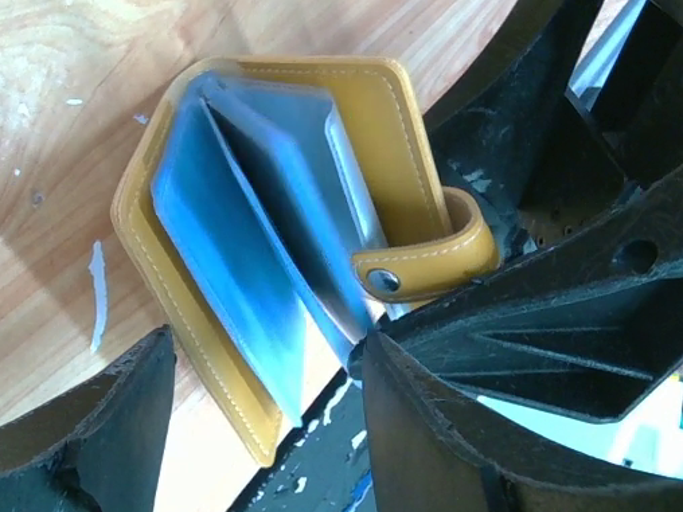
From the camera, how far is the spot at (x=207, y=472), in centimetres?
21.4
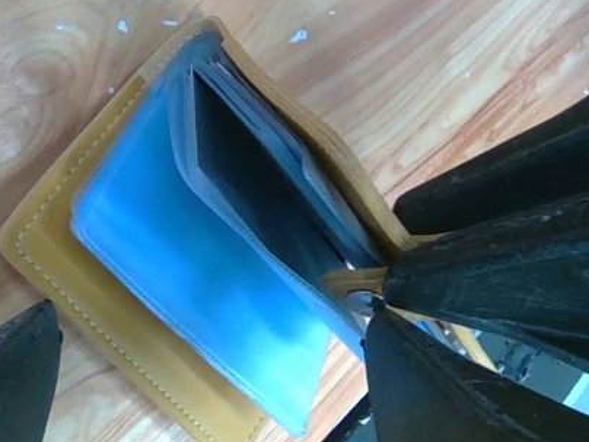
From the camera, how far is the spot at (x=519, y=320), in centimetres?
13.3
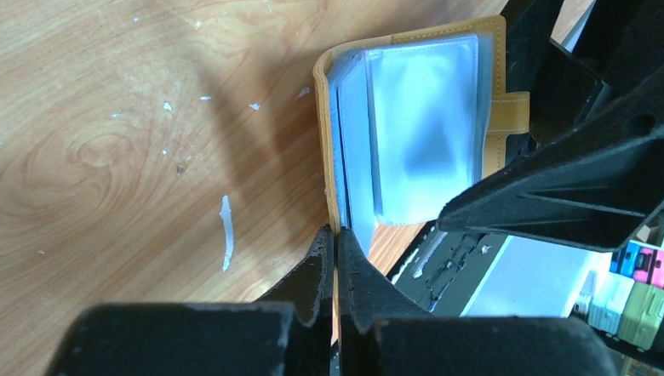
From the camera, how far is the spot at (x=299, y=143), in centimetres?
17.3
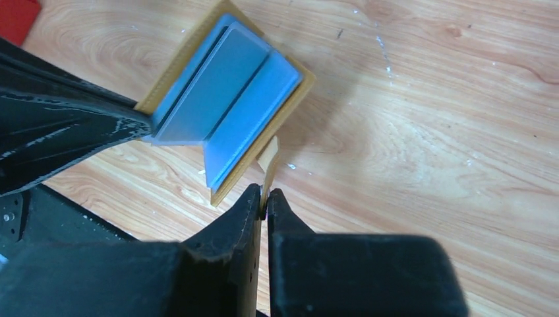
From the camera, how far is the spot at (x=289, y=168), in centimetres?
22.6
